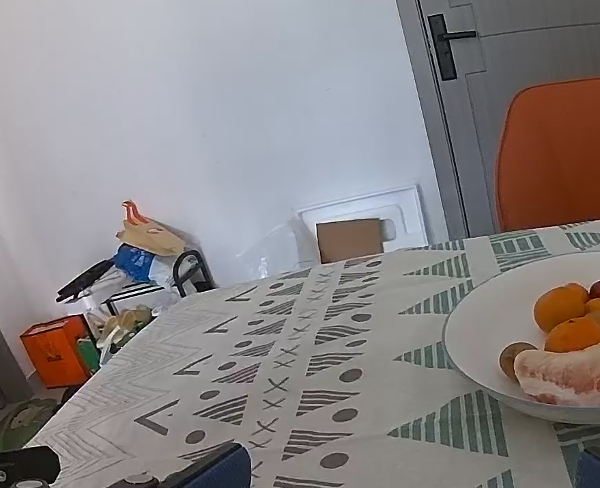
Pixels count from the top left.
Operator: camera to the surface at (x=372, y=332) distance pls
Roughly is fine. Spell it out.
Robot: forty-four centimetres
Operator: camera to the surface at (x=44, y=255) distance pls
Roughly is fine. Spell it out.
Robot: two hundred thirty-nine centimetres
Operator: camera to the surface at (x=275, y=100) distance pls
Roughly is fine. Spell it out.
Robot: one hundred eighty-two centimetres
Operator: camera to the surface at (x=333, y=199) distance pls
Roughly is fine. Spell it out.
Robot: one hundred eighty-seven centimetres
